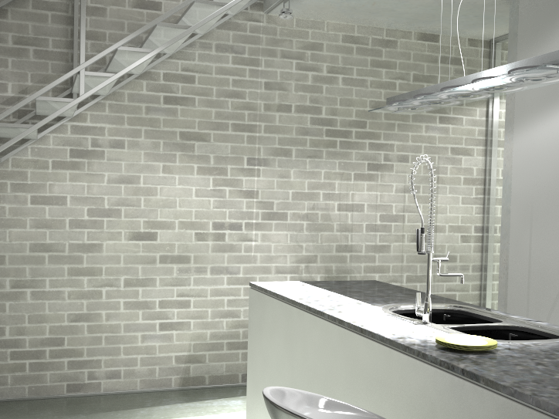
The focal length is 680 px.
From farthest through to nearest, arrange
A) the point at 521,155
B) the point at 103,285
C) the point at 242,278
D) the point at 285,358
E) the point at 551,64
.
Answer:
the point at 242,278
the point at 103,285
the point at 521,155
the point at 285,358
the point at 551,64

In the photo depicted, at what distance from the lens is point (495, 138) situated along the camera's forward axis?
6.12 metres

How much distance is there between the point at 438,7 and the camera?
526cm

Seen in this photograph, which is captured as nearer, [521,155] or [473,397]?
[473,397]

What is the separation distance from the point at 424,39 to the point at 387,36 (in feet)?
1.16

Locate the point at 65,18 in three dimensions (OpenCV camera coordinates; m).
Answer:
(-1.56, -1.39, 5.01)

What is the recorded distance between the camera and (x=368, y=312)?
324 centimetres

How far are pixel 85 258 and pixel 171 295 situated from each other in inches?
28.1

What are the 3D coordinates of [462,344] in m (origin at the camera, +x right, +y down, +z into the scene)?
(0.66, 0.49, 2.46)

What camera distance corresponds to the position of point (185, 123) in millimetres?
5315

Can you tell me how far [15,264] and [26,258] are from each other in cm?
9

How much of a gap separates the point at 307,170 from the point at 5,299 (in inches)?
99.9

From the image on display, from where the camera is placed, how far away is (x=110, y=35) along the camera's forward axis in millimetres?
5118

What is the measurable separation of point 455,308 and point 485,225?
9.38 ft

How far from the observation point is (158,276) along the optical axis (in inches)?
207

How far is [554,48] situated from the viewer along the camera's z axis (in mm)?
4530

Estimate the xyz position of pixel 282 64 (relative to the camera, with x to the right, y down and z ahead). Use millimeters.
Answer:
(21, -1171, 5573)

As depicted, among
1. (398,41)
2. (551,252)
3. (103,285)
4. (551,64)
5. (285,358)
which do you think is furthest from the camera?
(398,41)

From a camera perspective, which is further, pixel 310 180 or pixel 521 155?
pixel 310 180

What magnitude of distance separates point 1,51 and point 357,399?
3.60m

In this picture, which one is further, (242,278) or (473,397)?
(242,278)

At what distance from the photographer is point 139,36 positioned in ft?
17.0

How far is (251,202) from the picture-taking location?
551 centimetres
